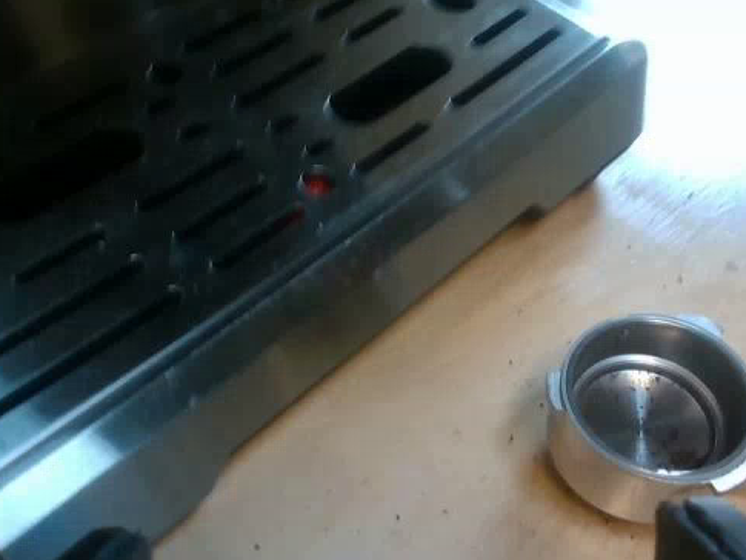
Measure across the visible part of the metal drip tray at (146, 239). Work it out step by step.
Actual size ≈ 13.6 cm
Opposite edges: (92, 39), (352, 352)
Size in pixels = √((352 − 92)² + (352 − 39)²) = 407 px
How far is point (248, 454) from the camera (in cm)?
29.2
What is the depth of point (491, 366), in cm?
32.5
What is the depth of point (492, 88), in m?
0.324
